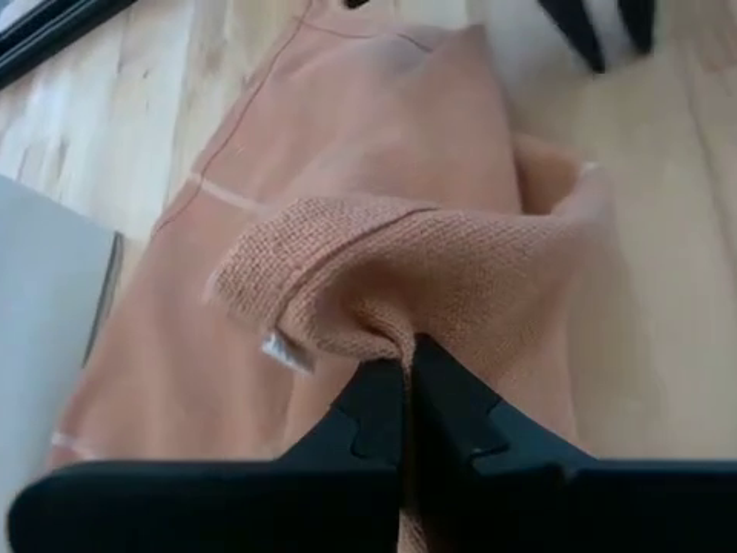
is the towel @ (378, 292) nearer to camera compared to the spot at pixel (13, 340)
yep
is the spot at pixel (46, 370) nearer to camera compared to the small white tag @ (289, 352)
nope
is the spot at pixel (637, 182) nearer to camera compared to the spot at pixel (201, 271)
yep
